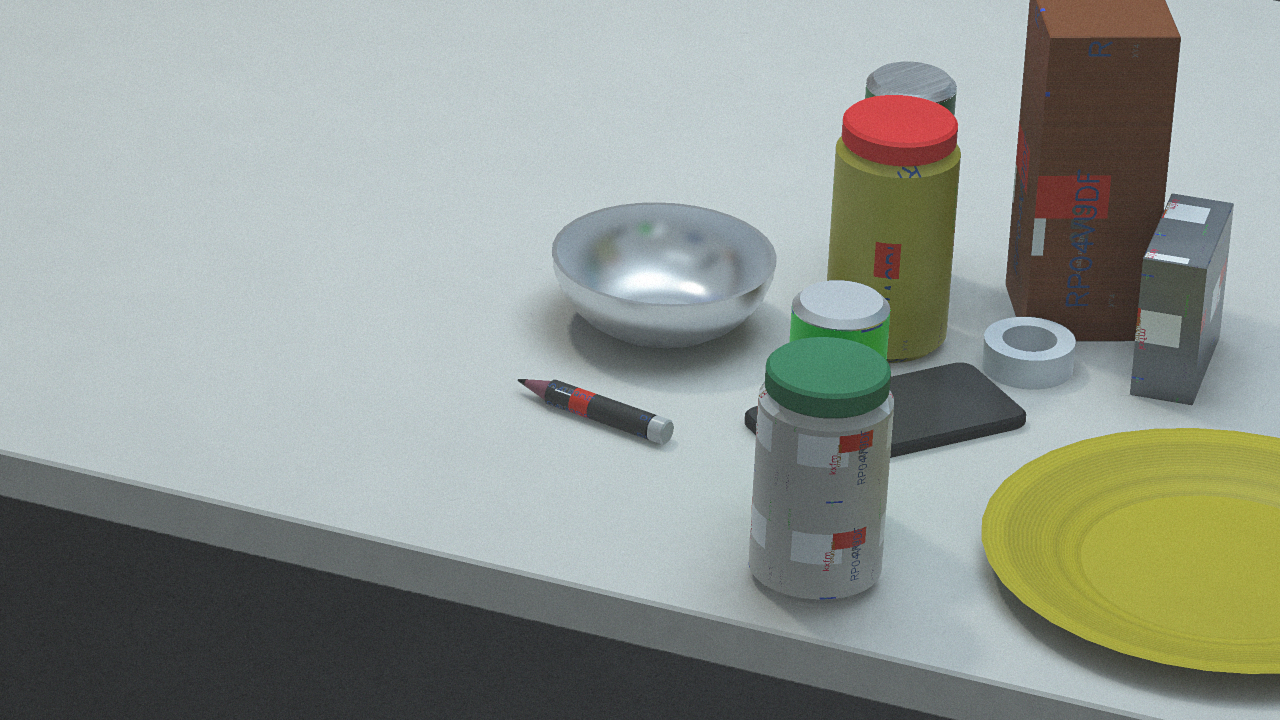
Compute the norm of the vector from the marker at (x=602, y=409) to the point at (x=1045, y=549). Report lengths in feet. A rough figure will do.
1ft
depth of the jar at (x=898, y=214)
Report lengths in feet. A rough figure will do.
10ft
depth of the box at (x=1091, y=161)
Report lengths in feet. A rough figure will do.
10ft
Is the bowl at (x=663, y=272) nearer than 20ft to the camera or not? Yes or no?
yes
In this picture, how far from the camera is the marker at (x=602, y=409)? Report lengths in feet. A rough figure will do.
10ft
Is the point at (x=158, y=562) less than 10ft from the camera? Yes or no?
no
